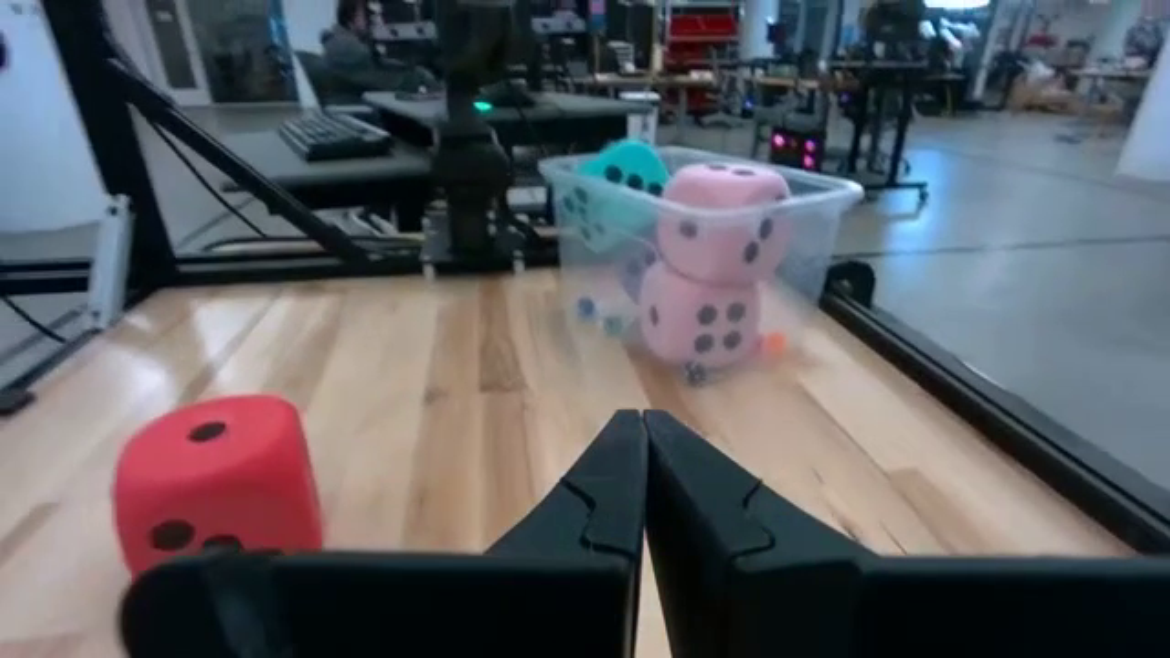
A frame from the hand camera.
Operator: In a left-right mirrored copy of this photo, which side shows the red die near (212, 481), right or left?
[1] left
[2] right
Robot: [2]
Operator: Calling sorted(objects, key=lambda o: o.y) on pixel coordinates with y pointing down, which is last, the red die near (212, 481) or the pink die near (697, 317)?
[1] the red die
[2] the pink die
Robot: [1]
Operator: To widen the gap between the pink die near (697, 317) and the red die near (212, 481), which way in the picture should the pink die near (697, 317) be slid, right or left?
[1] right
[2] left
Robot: [1]
